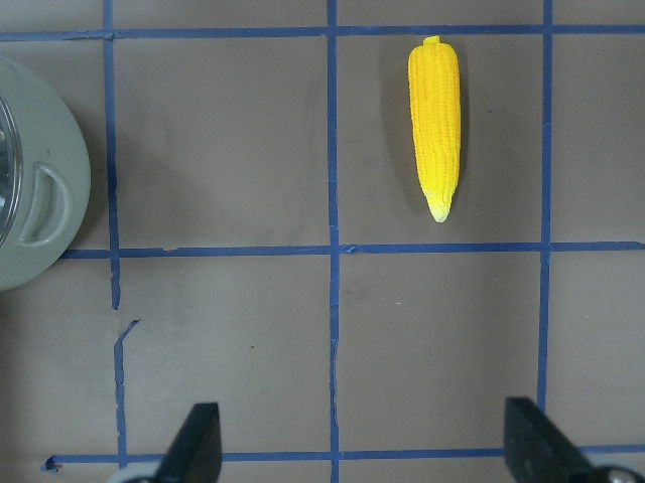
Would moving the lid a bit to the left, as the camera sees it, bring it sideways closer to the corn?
no
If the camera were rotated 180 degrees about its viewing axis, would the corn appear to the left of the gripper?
yes
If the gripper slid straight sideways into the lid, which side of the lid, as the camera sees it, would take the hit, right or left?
right
